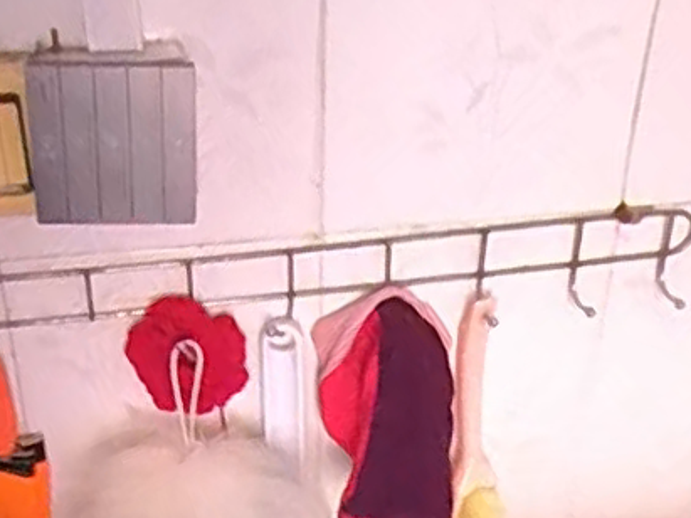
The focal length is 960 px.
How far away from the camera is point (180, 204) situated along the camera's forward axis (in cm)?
51.8

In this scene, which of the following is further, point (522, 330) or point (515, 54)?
point (522, 330)

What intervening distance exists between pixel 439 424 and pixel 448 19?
257 mm

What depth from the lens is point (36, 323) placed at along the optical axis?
22.06 inches

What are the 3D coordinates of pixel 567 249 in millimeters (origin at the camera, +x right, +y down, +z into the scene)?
(140, -6, 623)

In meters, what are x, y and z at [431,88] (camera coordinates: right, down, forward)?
(0.048, -0.096, 0.547)

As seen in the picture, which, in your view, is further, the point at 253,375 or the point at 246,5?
the point at 253,375

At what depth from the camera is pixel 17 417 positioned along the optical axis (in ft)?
1.890

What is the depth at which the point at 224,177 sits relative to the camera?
0.531 metres

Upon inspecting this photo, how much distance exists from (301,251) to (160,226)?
0.098 m

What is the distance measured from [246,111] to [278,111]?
0.020 m

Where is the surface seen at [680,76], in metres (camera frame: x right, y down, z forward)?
(0.198, -0.109, 0.594)

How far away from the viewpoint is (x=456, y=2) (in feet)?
1.757

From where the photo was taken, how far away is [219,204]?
1.763 ft

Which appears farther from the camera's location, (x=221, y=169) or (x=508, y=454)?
(x=508, y=454)

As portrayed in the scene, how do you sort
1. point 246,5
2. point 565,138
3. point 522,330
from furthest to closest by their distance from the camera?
point 522,330, point 565,138, point 246,5

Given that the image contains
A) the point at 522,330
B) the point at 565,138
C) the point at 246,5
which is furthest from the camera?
the point at 522,330

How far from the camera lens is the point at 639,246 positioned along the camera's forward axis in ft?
2.091

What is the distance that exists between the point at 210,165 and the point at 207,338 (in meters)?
0.122

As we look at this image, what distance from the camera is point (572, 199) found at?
2.000 ft

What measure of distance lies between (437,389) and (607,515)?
0.226m

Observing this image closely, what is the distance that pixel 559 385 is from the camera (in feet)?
2.255

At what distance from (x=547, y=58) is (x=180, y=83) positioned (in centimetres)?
21.5
